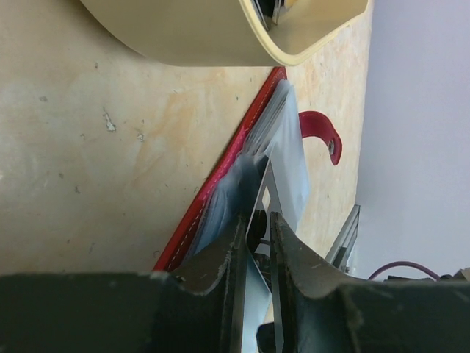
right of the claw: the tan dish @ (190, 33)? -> No
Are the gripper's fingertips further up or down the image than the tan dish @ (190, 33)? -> Down
